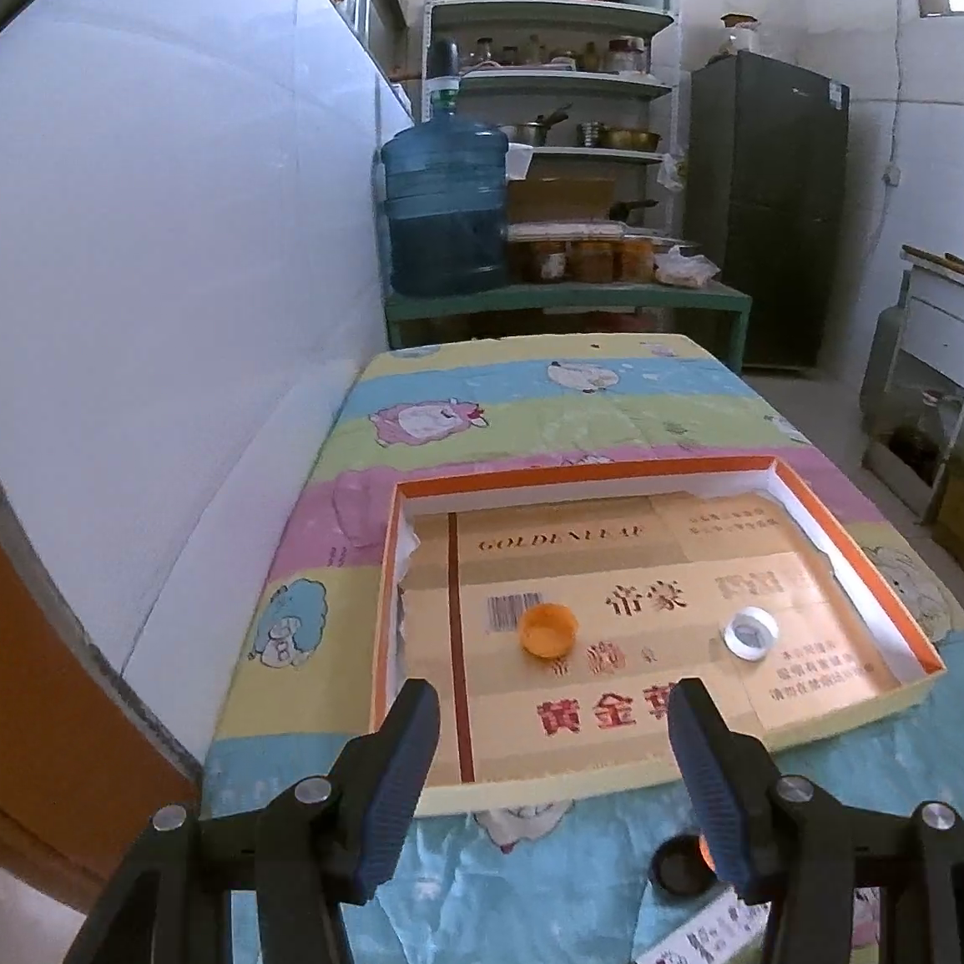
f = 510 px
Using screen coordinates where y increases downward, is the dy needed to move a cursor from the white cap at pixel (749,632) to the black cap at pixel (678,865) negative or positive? positive
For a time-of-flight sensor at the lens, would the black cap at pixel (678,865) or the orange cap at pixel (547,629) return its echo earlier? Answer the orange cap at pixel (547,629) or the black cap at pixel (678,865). the black cap
